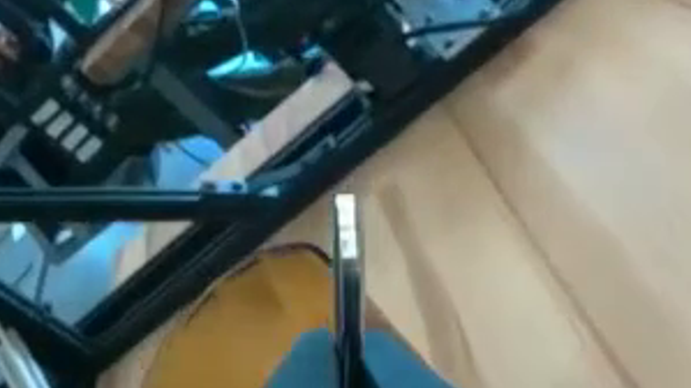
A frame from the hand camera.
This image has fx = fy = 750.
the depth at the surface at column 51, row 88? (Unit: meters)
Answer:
Close to 1.675 meters.
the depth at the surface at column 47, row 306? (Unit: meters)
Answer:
Close to 0.619 meters.
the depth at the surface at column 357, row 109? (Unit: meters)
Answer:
Close to 0.605 meters.
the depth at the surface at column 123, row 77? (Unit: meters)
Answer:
Close to 1.576 meters.
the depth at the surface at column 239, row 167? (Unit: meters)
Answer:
Close to 0.727 meters.
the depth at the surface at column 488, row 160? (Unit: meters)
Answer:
Close to 0.480 meters.
